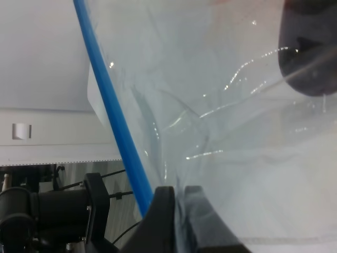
Work out how much farther pixel (208, 86) lies from the camera than pixel (239, 168) does. Report lengths in centimeters. Round it.
5 cm
Which is closer to where the photo was taken from, pixel (69, 93) or pixel (25, 9)?
Pixel (25, 9)
How far does the camera sit from pixel (182, 17)? Report lengths in centimeters. Round it.
38 cm
